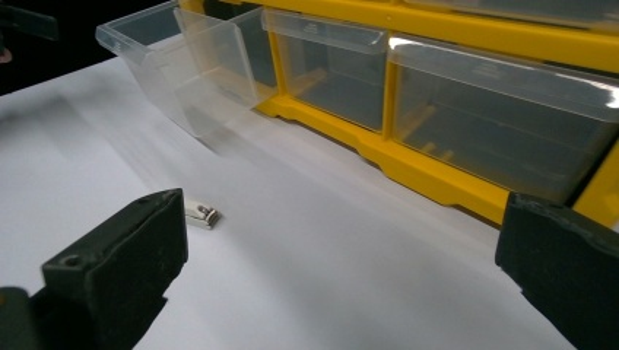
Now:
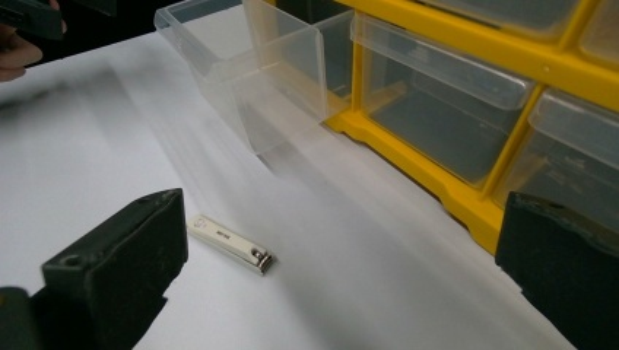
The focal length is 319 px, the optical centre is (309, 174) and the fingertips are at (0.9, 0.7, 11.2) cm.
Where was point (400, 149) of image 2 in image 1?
[321, 117]
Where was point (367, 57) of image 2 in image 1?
[282, 45]
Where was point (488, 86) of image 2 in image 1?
[359, 40]
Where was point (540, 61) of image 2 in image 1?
[384, 13]
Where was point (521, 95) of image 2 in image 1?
[381, 41]
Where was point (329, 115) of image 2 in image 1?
[260, 101]
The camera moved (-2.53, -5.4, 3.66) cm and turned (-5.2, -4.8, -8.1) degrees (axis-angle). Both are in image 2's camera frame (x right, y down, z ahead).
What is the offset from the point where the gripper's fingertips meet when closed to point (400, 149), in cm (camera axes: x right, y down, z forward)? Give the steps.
In image 1: (321, 117)
Lens distortion: small
Without the rotation = (321, 117) rotated by (5.2, 4.8, 8.1) degrees = (359, 90)
Disparity in y = 90 - 149 = -59 px
Pixels from centre = 90 - 174 = -84 px
Depth = (focal length × move down - pixels from centre × move ahead) / disparity = (319 × (-5.4) - (-84) × 3.66) / (-59) = (-1722.6 - (-307.44)) / (-59) = -1415.16 / (-59) = 24.0 cm
Right of the camera = (x - centre x) × depth / focal length = (400 - 309) × 24.0 / 319 = 6.8 cm
Down from the camera = (y - centre y) × depth / focal length = (149 - 174) × 24.0 / 319 = -1.9 cm
Offset = (right, down, depth) - fingertips = (6.8, -1.9, 24.0) - (0.9, 0.7, 11.2) = (5.9, -2.6, 12.8) cm
Between the fingers? no
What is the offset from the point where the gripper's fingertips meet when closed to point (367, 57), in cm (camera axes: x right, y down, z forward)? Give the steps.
In image 1: (282, 45)
Lens distortion: small
Without the rotation = (282, 45) rotated by (5.2, 4.8, 8.1) degrees = (329, 9)
Disparity in y = 9 - 57 = -48 px
Pixels from centre = 9 - 174 = -165 px
Depth = (focal length × move down - pixels from centre × move ahead) / disparity = (319 × (-5.4) - (-165) × 3.66) / (-48) = (-1722.6 - (-603.9)) / (-48) = -1118.7 / (-48) = 23.3 cm
Right of the camera = (x - centre x) × depth / focal length = (367 - 309) × 23.3 / 319 = 4.2 cm
Down from the camera = (y - centre y) × depth / focal length = (57 - 174) × 23.3 / 319 = -8.5 cm
Offset = (right, down, depth) - fingertips = (4.2, -8.5, 23.3) - (0.9, 0.7, 11.2) = (3.3, -9.2, 12.1) cm
Between the fingers? no
